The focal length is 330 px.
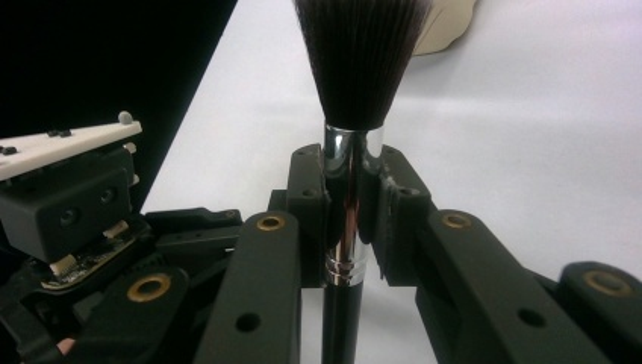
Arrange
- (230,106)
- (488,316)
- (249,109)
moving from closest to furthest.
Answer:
(488,316) < (249,109) < (230,106)

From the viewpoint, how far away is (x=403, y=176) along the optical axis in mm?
88

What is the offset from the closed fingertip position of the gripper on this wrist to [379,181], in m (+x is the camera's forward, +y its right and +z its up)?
(-0.022, 0.007, 0.007)

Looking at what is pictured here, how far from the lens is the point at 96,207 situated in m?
0.154

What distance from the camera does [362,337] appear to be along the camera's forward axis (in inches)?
7.23

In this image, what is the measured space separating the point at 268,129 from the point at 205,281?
26.1cm

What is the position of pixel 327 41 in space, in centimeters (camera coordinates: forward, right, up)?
(6.8, 0.2, 2.9)

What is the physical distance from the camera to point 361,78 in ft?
0.233

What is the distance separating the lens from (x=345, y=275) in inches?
3.87

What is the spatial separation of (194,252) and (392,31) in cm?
13.7

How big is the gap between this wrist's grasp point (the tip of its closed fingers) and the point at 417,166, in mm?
100

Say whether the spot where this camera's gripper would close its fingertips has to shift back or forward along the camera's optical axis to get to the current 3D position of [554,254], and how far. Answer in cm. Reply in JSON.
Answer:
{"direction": "forward", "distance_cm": 2.7}

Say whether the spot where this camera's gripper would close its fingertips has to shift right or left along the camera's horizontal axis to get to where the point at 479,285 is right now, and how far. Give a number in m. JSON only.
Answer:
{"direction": "right", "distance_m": 0.019}

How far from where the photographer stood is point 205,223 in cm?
17.3

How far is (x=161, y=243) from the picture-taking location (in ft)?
0.522

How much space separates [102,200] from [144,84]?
0.450 m

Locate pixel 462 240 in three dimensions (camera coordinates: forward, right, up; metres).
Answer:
(0.069, 0.030, -0.012)

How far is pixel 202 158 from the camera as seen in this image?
39.0 cm

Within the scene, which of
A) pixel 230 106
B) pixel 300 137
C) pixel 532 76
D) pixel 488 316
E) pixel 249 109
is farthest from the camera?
pixel 230 106

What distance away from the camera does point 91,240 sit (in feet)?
0.513

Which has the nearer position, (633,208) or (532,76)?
(633,208)

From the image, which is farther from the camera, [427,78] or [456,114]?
[427,78]

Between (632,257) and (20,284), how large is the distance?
0.793 feet

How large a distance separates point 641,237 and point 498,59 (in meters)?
0.112

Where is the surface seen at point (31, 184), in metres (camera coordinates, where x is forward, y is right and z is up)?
(0.136, -0.120, -0.001)

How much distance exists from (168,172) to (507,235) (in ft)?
1.344

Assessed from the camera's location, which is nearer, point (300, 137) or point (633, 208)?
point (633, 208)
